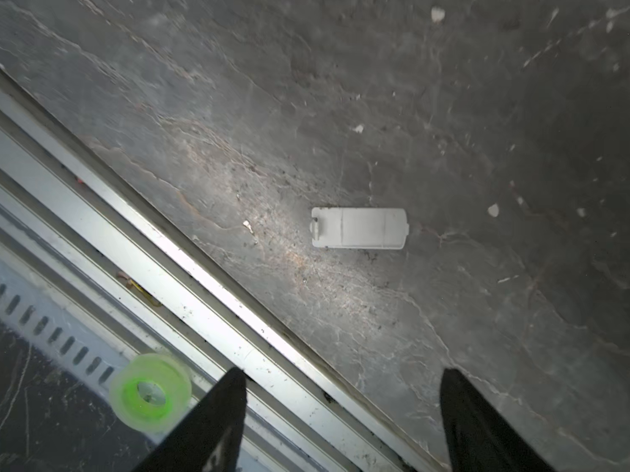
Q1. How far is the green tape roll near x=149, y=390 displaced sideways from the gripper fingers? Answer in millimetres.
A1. left: 138 mm

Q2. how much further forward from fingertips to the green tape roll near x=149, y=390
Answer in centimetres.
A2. approx. 7.1 cm

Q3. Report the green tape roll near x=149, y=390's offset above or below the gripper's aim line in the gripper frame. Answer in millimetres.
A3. down: 107 mm

